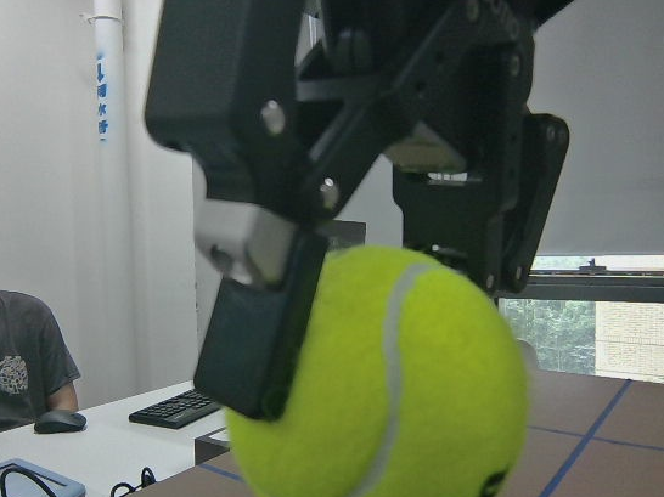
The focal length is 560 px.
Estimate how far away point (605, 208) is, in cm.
228.9
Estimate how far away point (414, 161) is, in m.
0.16
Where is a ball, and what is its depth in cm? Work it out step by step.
Position in the image: (395, 440)
Endpoints: (299, 353), (501, 483)
Size in the image = √((501 - 299)² + (483 - 353)²) = 240 px
Real size ≈ 5.0 cm
Depth = focal length × real size / size in the image = 560 × 5.0 / 240 = 11.7 cm
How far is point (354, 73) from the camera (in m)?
0.12
